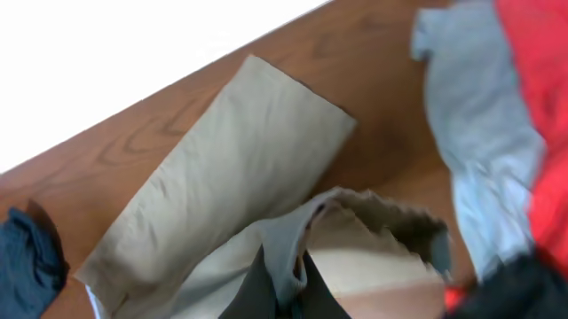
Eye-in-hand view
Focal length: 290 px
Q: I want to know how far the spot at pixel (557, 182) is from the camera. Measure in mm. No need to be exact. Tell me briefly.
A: The spot at pixel (557, 182) is at a depth of 297 millimeters.
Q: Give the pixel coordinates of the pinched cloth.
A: (284, 257)
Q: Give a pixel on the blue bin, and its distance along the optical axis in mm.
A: I can't answer that: there isn't a blue bin in the photo.
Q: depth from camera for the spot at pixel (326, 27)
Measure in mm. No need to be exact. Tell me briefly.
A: The estimated depth of the spot at pixel (326, 27) from the camera is 483 millimeters.
